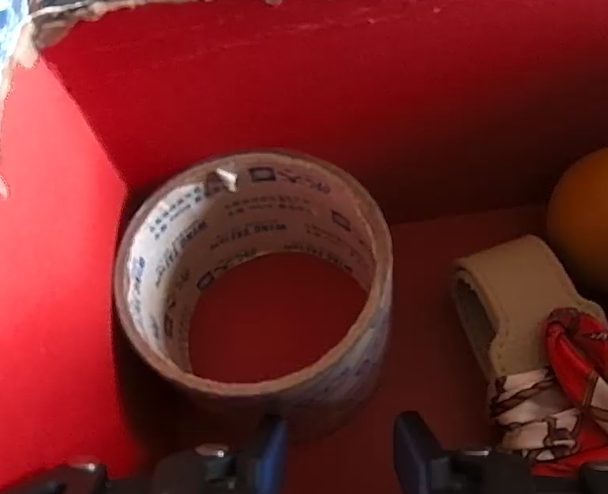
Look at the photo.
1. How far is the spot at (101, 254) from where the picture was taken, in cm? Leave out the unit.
16.2
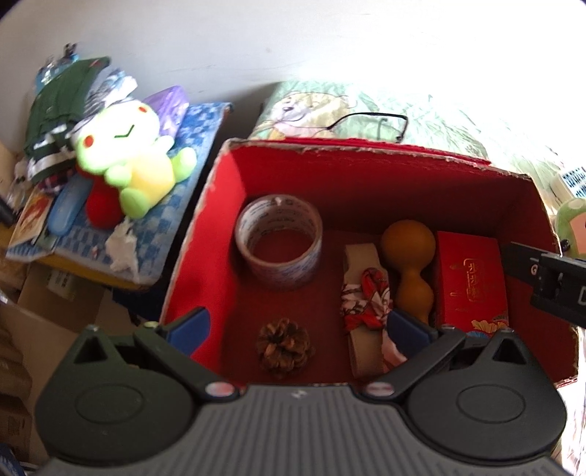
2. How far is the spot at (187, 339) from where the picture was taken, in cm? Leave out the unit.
10.5
